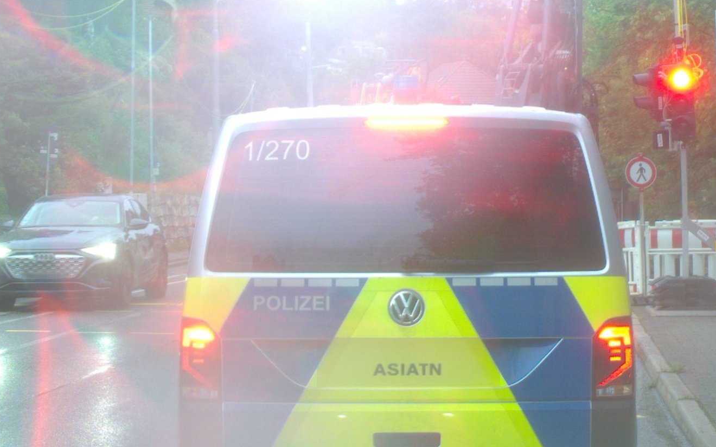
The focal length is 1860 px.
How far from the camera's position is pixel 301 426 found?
7007mm

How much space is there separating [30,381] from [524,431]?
9458 millimetres

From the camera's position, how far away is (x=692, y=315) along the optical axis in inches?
866

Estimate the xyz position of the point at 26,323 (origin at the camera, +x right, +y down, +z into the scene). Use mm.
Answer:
(-3985, 1202, 22517)

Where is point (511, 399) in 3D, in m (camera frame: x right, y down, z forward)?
(0.58, 0.66, 6.98)

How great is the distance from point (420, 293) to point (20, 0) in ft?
139

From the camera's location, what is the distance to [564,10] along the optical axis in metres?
56.8

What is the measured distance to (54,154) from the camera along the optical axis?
142 ft

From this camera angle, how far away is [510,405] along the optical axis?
275 inches

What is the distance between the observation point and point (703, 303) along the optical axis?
22090 millimetres

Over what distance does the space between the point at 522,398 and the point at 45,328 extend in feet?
51.0

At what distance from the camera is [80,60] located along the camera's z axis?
146 feet

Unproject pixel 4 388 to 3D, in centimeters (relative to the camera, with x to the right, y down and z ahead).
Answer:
(-290, 135, 1533)

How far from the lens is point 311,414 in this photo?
22.9 ft

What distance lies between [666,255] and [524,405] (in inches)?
685

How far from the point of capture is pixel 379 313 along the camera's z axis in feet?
23.0

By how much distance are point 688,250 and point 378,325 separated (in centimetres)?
1766
